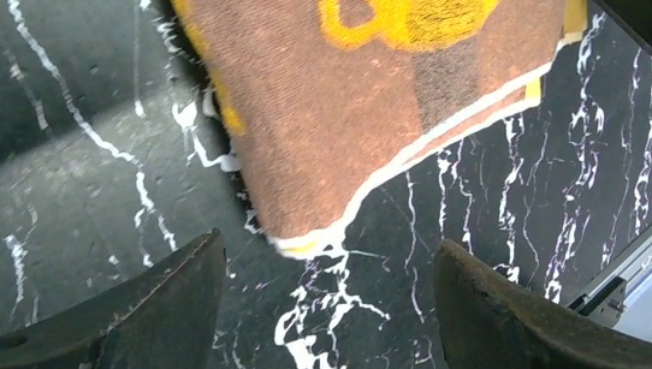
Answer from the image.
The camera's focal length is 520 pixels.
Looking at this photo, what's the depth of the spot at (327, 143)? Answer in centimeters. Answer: roughly 22.0 centimeters
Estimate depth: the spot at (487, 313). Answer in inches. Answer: roughly 3.6 inches
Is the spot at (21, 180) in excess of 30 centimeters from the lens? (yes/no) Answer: no
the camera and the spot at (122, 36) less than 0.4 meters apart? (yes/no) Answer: yes
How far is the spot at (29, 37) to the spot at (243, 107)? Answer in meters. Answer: roughly 0.074 meters
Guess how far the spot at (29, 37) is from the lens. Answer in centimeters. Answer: roughly 16.8 centimeters
